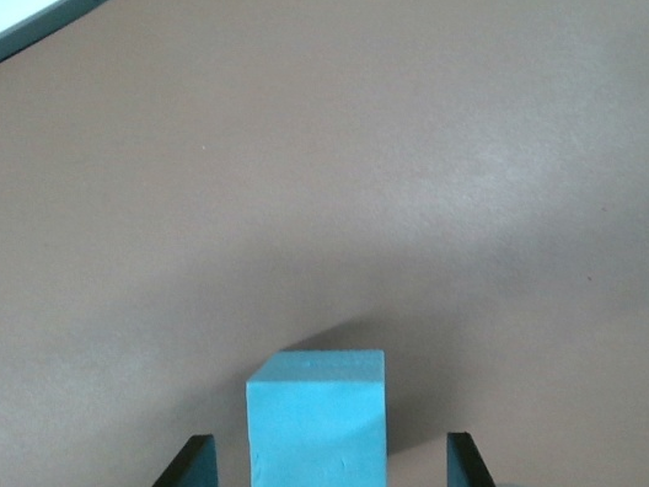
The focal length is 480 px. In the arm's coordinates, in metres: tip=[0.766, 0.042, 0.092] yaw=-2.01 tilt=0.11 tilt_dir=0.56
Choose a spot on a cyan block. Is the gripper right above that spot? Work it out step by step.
Cyan block: pixel (320, 450)
Going straight down, the gripper lands at: (345, 405)
Gap right in the image ≈ -0.012 m
Gap up in the image ≈ -0.020 m
Image right, in the arm's axes = (cos(yaw), sin(yaw)) = (cos(-2.01), sin(-2.01)) = (-0.425, -0.905)
Image up, in the arm's axes = (-sin(yaw), cos(yaw)) = (0.905, -0.425)
Move = gap right × image right + gap up × image up = -0.012 × (-0.425, -0.905) + (-0.020) × (0.905, -0.425) = (-0.013, 0.019) m
Goal = tip + move = (0.766, 0.042) + (-0.013, 0.019) = (0.753, 0.061) m
Distance to move = √((-0.013)² + 0.019²) = 0.023 m
Lined up (within 0.02 m)? 0.023 ≥ 0.02, so no
